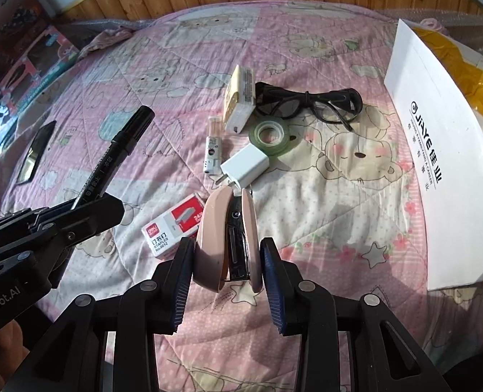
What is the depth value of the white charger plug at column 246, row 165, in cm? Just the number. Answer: 22.2
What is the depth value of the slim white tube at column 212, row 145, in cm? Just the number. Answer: 25.0
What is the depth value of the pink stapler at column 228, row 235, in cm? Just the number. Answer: 11.6
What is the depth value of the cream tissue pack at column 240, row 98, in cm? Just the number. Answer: 22.1
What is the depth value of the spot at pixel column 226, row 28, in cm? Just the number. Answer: 40.8
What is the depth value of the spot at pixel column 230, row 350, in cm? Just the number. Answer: 16.6
